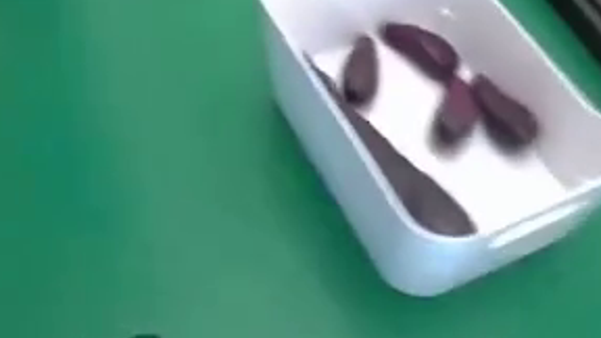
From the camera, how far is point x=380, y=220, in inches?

13.1

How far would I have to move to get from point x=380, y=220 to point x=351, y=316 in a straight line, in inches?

2.4

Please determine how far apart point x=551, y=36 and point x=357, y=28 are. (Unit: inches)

5.3

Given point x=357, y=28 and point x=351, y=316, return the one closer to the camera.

point x=351, y=316

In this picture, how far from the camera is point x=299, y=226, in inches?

15.3

